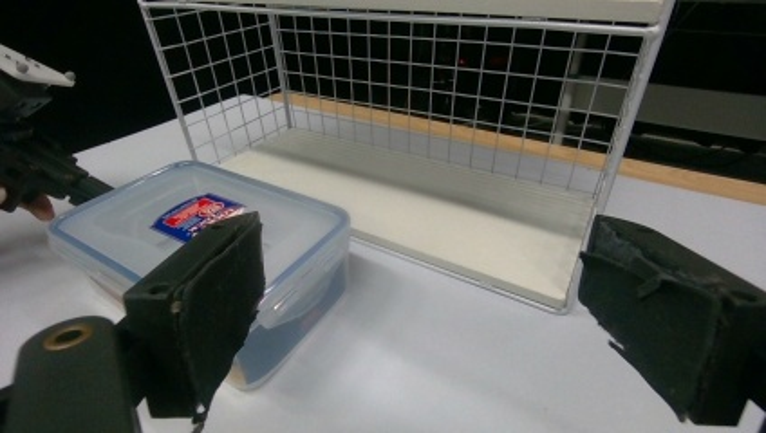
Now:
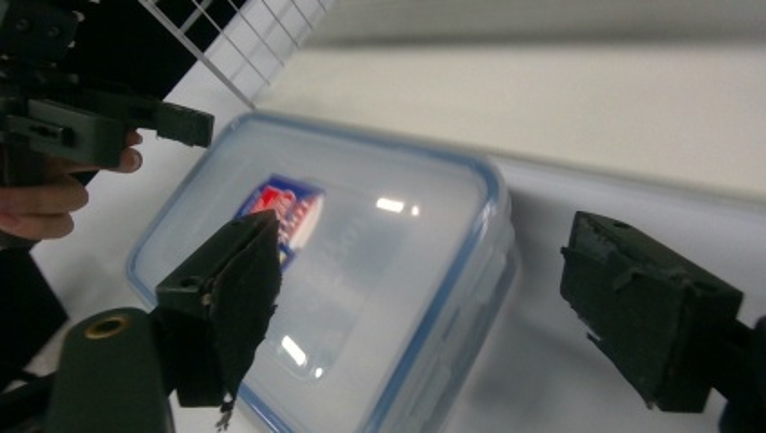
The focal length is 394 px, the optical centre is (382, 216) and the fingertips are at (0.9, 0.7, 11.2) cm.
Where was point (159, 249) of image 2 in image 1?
[91, 218]
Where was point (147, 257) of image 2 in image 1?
[77, 221]
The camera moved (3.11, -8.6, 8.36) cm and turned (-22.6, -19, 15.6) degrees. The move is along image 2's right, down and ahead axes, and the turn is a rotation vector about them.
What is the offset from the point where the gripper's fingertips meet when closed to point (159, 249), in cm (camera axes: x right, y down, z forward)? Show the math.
Same point in image 1: (91, 218)
Lens distortion: small
Corrected for the turn = (91, 218) rotated by (22.6, 19, -15.6) degrees = (241, 123)
Shift in y = 123 - 249 = -126 px
Pixels from centre = 123 - 216 = -93 px
Depth = (focal length × move down - pixels from centre × move ahead) / shift = (394 × (-8.6) - (-93) × 8.36) / (-126) = (-3388.4 - (-777.48)) / (-126) = -2610.92 / (-126) = 20.7 cm
Right of the camera = (x - centre x) × depth / focal length = (159 - 382) × 20.7 / 394 = -11.7 cm
Down from the camera = (y - centre y) × depth / focal length = (249 - 216) × 20.7 / 394 = 1.7 cm
Offset = (right, down, depth) - fingertips = (-11.7, 1.7, 20.7) - (0.9, 0.7, 11.2) = (-12.6, 1.0, 9.5) cm
If I closed now, would that point be between the fingertips? no
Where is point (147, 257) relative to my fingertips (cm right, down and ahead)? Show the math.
Same point in image 1: (77, 221)
Lens distortion: small
Corrected for the turn = (77, 221) rotated by (22.6, 19, -15.6) degrees = (232, 129)
Shift in y = 129 - 257 = -128 px
Pixels from centre = 129 - 216 = -87 px
Depth = (focal length × move down - pixels from centre × move ahead) / shift = (394 × (-8.6) - (-87) × 8.36) / (-128) = (-3388.4 - (-727.32)) / (-128) = -2661.08 / (-128) = 20.8 cm
Right of the camera = (x - centre x) × depth / focal length = (147 - 382) × 20.8 / 394 = -12.4 cm
Down from the camera = (y - centre y) × depth / focal length = (257 - 216) × 20.8 / 394 = 2.2 cm
Offset = (right, down, depth) - fingertips = (-12.4, 2.2, 20.8) - (0.9, 0.7, 11.2) = (-13.3, 1.5, 9.6) cm
If I closed now, would that point be between the fingertips? no
